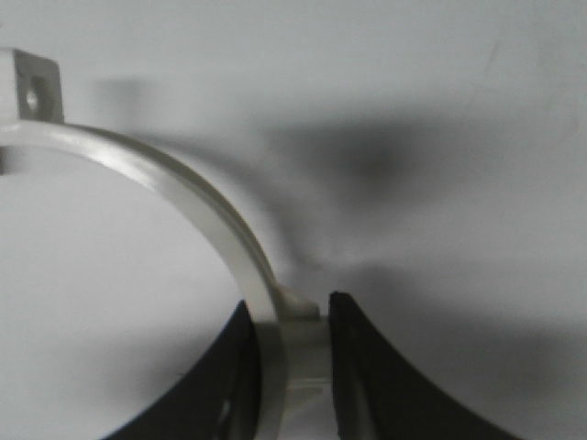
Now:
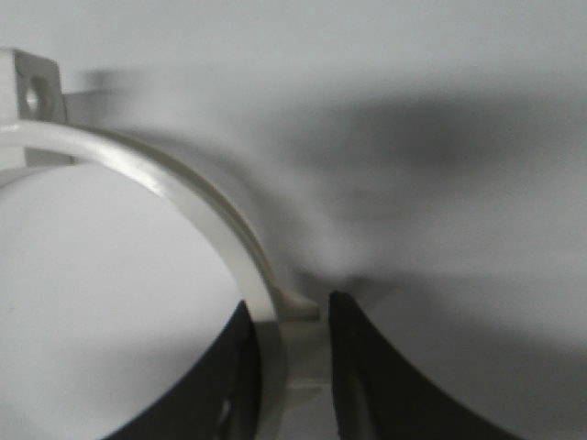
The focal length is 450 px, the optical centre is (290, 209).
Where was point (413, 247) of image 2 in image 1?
[315, 255]
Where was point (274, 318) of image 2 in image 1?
on the gripper
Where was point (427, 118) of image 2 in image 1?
[326, 145]
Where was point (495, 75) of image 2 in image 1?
[380, 111]
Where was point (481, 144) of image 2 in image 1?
[370, 168]
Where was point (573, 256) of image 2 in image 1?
[445, 261]
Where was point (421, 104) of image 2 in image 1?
[320, 134]
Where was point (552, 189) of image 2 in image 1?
[427, 206]
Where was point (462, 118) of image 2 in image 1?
[354, 146]
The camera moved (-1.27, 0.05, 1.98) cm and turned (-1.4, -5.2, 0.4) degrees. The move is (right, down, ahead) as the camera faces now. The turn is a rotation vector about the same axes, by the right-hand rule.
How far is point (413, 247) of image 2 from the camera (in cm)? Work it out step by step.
Same point in image 1: (315, 255)
Lens distortion: small
Without the rotation = (315, 255) rotated by (1.4, 5.2, -0.4) degrees = (356, 244)
Parallax in x = 356 - 413 = -57 px
Pixels from centre = 356 - 290 = 66 px
Depth = (focal length × move right - pixels from centre × move ahead) / parallax = (450 × (-1.27) - 66 × 1.98) / (-57) = (-571.5 - 130.68) / (-57) = -702.18 / (-57) = 12.3 cm
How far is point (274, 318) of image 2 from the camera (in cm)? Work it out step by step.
Same point in image 1: it moves with the camera, so can't triangulate
Depth ≈ 10.0 cm
